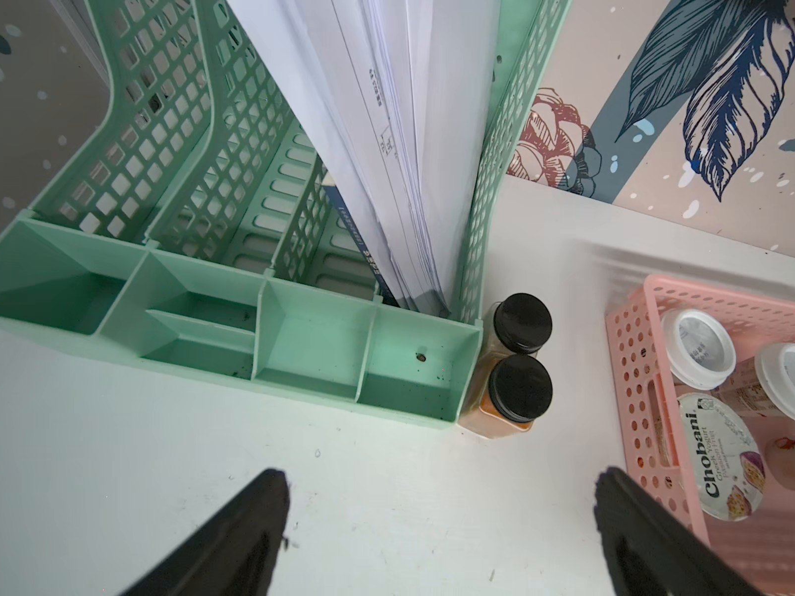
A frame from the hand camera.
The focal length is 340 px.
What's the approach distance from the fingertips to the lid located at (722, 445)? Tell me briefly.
Looks like 14.4 centimetres.
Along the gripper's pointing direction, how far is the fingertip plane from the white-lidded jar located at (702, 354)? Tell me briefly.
Close to 19.2 centimetres.
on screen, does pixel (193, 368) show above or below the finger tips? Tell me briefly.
Pixel (193, 368) appears above the finger tips in the photo.
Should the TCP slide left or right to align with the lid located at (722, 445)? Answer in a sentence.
I'd say right.
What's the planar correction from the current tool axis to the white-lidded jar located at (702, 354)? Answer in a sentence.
It's 24.3 centimetres to the right and 10.3 centimetres down.
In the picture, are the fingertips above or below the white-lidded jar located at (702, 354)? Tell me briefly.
The fingertips appear below the white-lidded jar located at (702, 354) in the picture.
